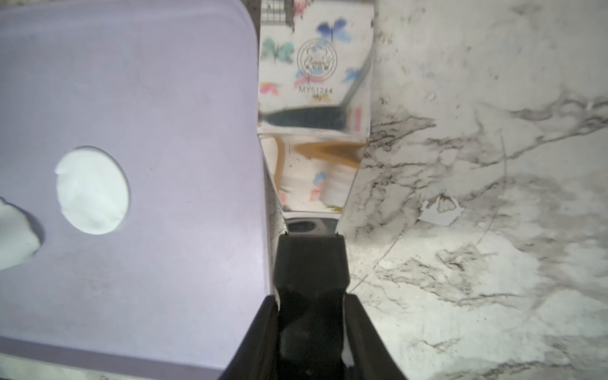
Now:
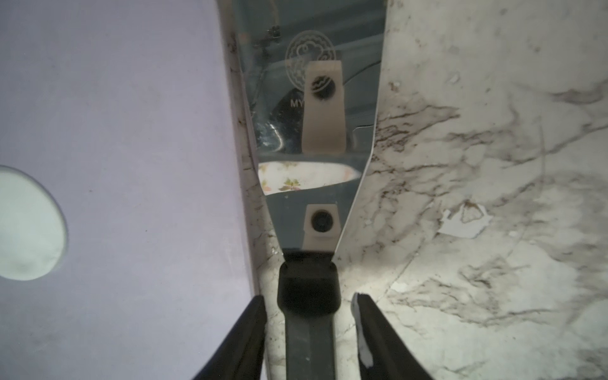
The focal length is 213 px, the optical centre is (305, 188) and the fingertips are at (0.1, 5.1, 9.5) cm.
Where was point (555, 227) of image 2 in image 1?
[517, 221]
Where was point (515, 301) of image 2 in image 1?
[485, 285]
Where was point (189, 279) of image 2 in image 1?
[218, 244]
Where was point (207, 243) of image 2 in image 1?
[234, 215]
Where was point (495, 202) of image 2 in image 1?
[466, 196]
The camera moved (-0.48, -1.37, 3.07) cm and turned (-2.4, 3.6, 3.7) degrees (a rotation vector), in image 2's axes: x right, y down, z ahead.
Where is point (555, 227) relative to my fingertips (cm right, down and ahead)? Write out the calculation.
In image 1: (517, 221)
Lens distortion: small
With the camera's turn undone = (517, 221) rotated by (2.4, -3.6, -3.7) degrees = (492, 198)
Parallax in x = 492 - 555 = -63 px
Pixels from centre = 492 - 305 = 187 px
Depth = (focal length * move right - pixels from centre * move ahead) / parallax = (213 * (-0.48) - 187 * 3.07) / (-63) = (-102.24 - 574.09) / (-63) = -676.33 / (-63) = 10.7 cm
Right of the camera ~ 12.6 cm
Down from the camera ~ 1.8 cm
Offset = (right, down, depth) - fingertips = (12.6, 1.8, 10.7) - (0.1, 5.1, 9.5) = (12.5, -3.3, 1.2) cm
Is that point where the fingertips would close? no
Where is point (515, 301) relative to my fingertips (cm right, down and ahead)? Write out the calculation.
In image 1: (485, 285)
Lens distortion: small
With the camera's turn undone = (485, 285) rotated by (2.4, -3.6, -3.7) degrees = (466, 259)
Parallax in x = 466 - 515 = -49 px
Pixels from centre = 466 - 305 = 161 px
Depth = (focal length * move right - pixels from centre * move ahead) / parallax = (213 * (-0.48) - 161 * 3.07) / (-49) = (-102.24 - 494.27) / (-49) = -596.51 / (-49) = 12.2 cm
Right of the camera ~ 12.1 cm
Down from the camera ~ 6.1 cm
Offset = (right, down, depth) - fingertips = (12.1, 6.1, 12.2) - (0.1, 5.1, 9.5) = (12.0, 1.0, 2.7) cm
Is that point where the fingertips would close? no
